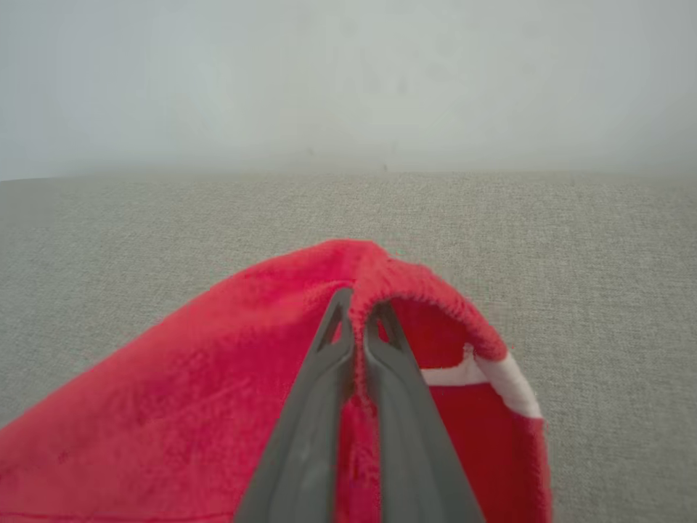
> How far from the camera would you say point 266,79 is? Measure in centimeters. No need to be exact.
40 cm
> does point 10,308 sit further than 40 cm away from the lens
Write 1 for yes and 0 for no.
0
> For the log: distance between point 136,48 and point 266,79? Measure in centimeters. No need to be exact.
15 cm
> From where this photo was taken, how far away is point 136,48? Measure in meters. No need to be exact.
0.41 m
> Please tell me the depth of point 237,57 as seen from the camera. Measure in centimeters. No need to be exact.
39 cm
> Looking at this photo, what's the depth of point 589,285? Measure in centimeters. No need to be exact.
16 cm
